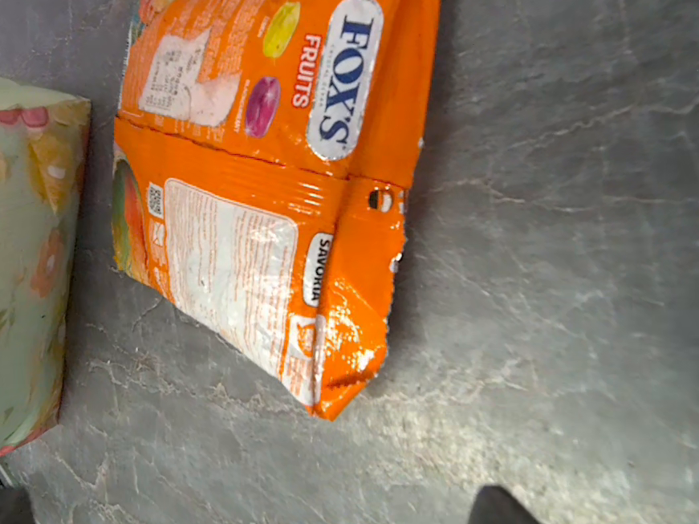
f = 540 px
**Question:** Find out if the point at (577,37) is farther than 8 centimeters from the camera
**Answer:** yes

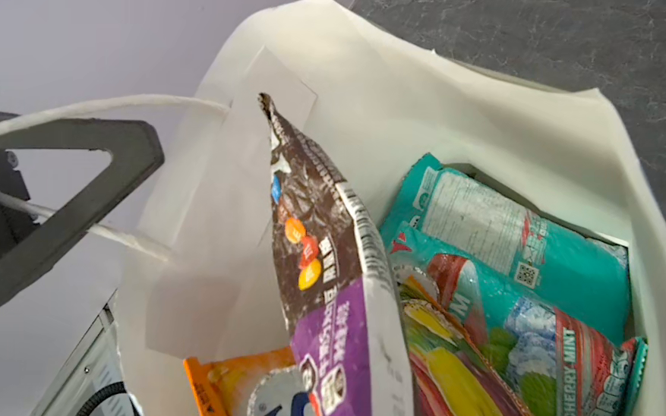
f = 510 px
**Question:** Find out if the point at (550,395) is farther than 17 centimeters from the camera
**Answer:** yes

